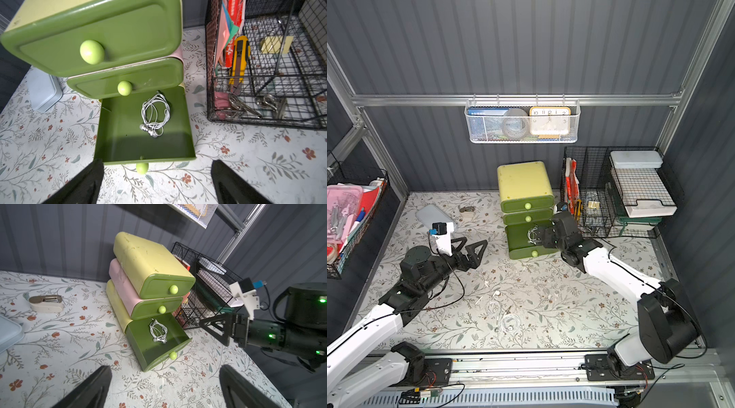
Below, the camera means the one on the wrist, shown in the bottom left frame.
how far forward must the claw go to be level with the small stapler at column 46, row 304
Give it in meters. Approximately 0.213 m
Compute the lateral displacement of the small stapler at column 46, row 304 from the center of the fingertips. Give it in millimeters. Left by 316 mm
